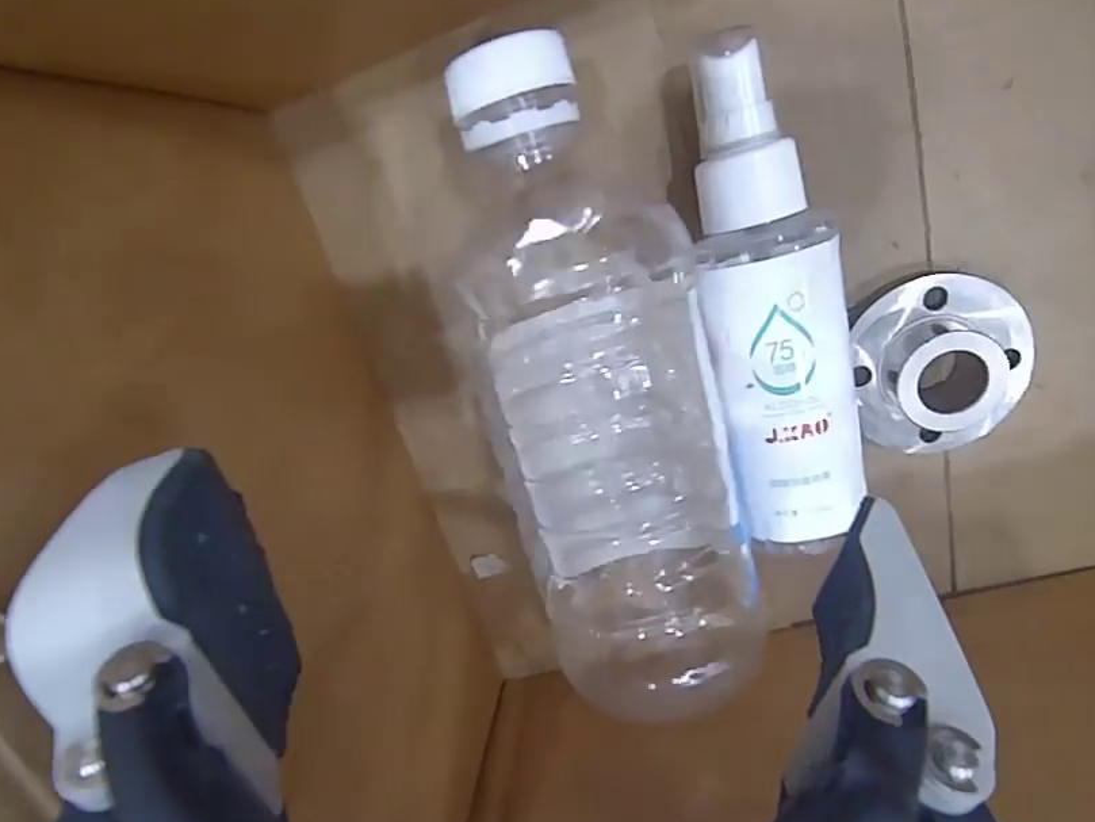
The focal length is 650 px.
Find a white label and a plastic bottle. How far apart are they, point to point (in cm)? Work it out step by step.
White label: at (776, 316), depth ≈ 16.6 cm
Plastic bottle: at (571, 301), depth ≈ 15.3 cm
Offset across the image ≈ 5.3 cm
Depth offset = 16.6 - 15.3 = 1.3 cm
Total distance = √(offset across the image² + depth offset²) = √(5.3² + 1.3²) = 5.5 cm
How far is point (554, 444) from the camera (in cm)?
16.5
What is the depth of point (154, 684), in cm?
7.3
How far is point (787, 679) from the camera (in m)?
0.229
